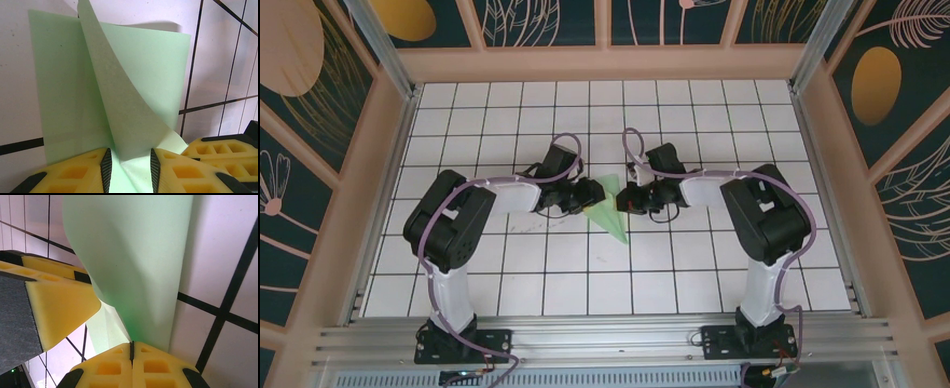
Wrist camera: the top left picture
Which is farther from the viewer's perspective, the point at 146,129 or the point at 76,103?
the point at 146,129

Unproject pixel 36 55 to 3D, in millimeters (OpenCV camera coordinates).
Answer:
(-35, -16, 60)

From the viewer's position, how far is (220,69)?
177mm

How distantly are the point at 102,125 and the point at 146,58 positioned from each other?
48 mm

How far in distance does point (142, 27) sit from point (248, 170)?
11.5cm

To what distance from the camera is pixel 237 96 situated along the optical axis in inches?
9.40

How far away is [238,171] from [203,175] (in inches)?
2.40

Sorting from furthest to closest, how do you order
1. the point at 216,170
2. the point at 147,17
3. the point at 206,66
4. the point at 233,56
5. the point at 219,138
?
the point at 233,56 > the point at 206,66 > the point at 219,138 > the point at 147,17 > the point at 216,170

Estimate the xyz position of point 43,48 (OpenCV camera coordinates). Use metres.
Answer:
(-0.033, -0.019, 0.062)

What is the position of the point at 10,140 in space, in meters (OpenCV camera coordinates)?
(-0.045, 0.016, 0.060)

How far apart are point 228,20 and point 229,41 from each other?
2.3 cm

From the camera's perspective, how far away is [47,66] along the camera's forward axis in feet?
0.209

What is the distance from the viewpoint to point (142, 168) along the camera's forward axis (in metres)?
0.112

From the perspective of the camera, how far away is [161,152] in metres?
0.082

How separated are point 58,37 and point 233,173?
5.12 inches

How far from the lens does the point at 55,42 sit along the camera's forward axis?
0.209ft

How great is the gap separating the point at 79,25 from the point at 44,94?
0.033 m

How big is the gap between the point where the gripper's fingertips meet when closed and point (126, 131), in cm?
1.4

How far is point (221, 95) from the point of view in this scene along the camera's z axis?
19.4 cm

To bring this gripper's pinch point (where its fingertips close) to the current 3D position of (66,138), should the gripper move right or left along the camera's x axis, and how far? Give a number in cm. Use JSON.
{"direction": "left", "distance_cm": 3.1}

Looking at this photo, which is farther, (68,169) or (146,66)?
(146,66)

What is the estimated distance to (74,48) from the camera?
0.069 metres

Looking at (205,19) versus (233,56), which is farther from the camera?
(233,56)

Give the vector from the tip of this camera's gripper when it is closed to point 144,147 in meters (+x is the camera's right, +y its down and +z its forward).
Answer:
(0.010, 0.000, 0.015)

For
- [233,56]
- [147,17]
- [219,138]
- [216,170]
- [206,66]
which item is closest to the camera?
[216,170]

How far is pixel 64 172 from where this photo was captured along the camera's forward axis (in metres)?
0.067

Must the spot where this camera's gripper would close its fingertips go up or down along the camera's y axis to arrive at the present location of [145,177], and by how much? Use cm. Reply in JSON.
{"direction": "down", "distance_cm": 2.4}
